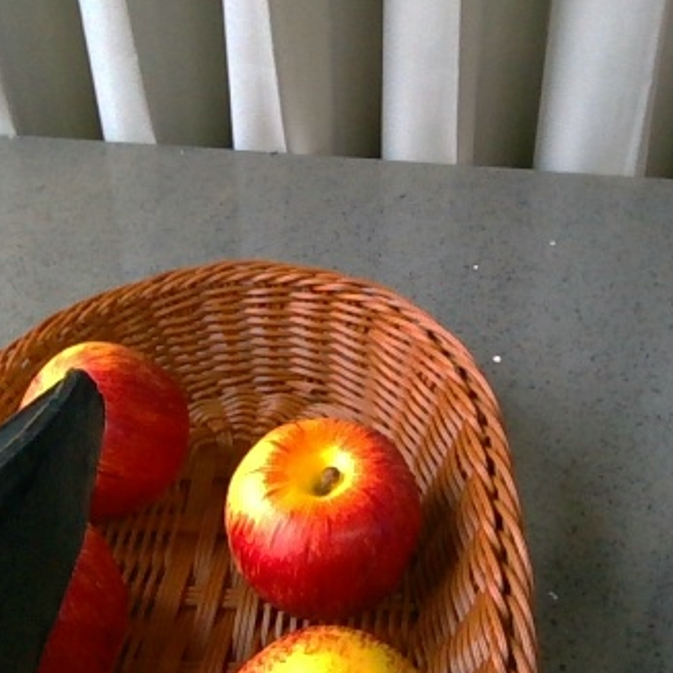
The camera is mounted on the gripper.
Question: How far is the red apple at (324, 509) laterally from where the fingertips are? [mm]
Answer: Left: 19 mm

Question: Along the approach vector, what's the offset from the TCP to the wicker basket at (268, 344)? [mm]
Answer: ~269 mm

Question: what sideways move puts the gripper in line with the wicker basket? [mm]
Answer: Left: 53 mm

Question: Looking at the gripper, is the streaked apple at (324, 667) off to its left or its right?
Answer: Left

Question: What's the forward offset of the red apple at (324, 509) from the fingertips along the tool axis? [mm]
Answer: ~122 mm

Question: Along the approach vector, what's the offset from the TCP to the streaked apple at (324, 667)? [mm]
Answer: ~59 mm

